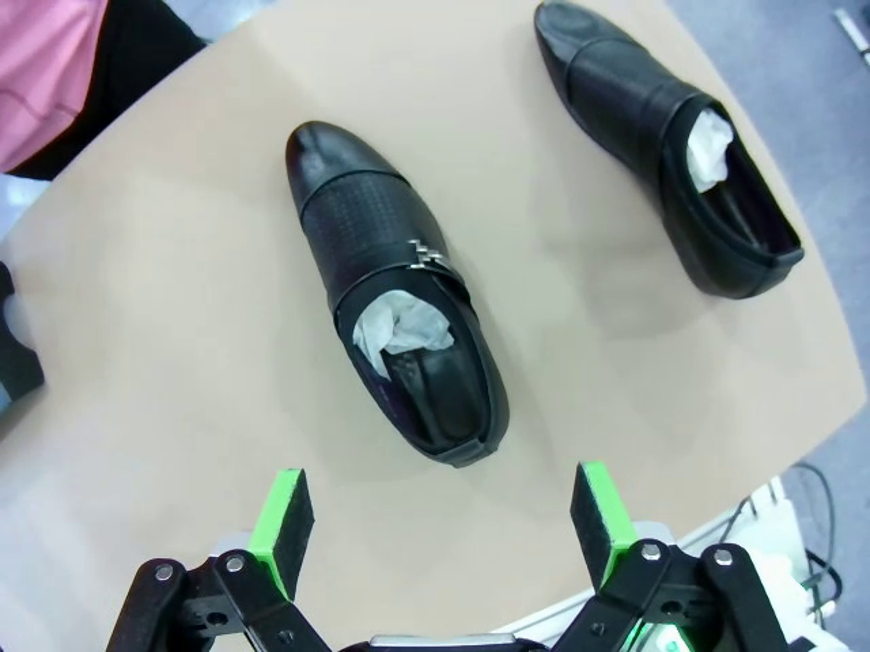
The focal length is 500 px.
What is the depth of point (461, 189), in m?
0.36
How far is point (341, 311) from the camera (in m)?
0.28
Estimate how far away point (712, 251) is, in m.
0.28
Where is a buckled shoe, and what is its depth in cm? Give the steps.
Position in the image: (370, 224)
Endpoints: (334, 313), (453, 268)
Size in pixels = sqrt((453 - 334)**2 + (313 - 268)**2) = 127 px
True size ~ 7.5 cm
Depth = focal length * true size / size in pixels = 500 * 7.5 / 127 = 29.5 cm
